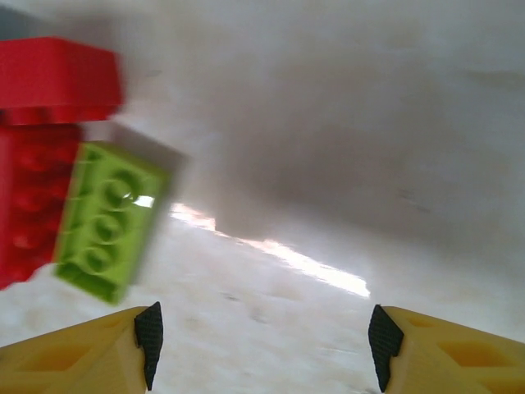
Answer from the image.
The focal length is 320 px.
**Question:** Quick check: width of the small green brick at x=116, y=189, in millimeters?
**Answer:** 33 millimeters.

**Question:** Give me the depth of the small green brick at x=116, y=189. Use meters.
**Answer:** 0.125 meters.

